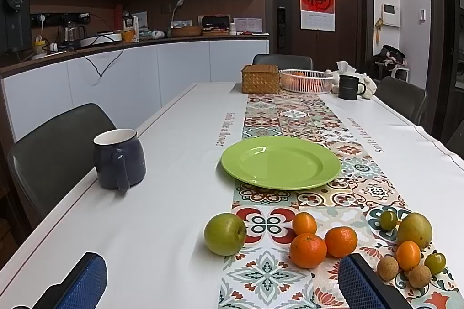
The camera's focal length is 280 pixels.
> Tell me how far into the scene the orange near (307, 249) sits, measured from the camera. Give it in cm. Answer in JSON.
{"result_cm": 28.7}
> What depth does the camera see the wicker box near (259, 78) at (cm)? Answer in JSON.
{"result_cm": 109.5}
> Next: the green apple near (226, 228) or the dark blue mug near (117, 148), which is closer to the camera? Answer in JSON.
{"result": "green apple"}
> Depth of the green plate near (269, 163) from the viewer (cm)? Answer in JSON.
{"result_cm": 52.7}
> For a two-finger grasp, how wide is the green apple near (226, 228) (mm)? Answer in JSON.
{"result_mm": 46}
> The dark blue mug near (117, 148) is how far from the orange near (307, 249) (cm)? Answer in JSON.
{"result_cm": 32.1}
